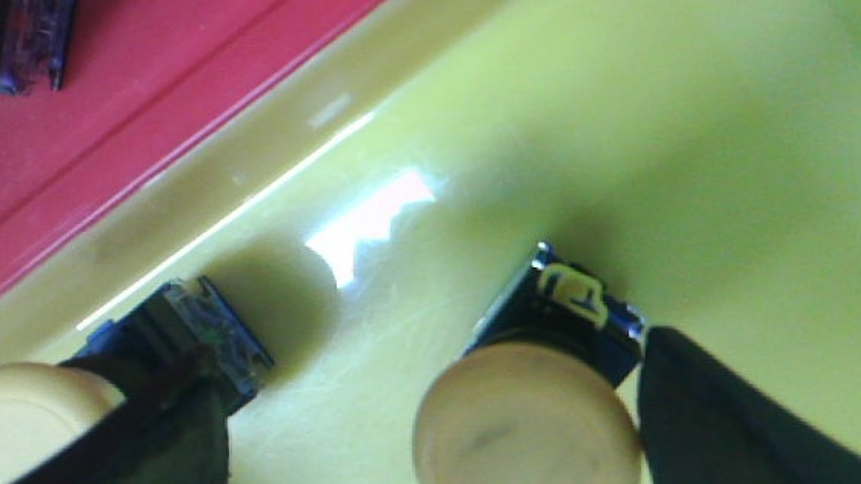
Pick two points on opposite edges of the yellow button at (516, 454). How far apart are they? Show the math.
Real span: about 3.5 cm
Endpoints: (414, 454), (638, 454)
Span in pixels = 638 - 414 = 224 px
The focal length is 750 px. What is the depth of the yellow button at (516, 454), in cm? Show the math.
Distance from the camera = focal length * real span / span in pixels = 750 * 3.5 / 224 = 11.7 cm
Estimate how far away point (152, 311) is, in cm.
18.1
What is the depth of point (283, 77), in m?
0.18
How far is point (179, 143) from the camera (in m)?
0.18
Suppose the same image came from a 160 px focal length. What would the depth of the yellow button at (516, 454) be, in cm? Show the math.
Distance from the camera = focal length * real span / span in pixels = 160 * 3.5 / 224 = 2.5 cm
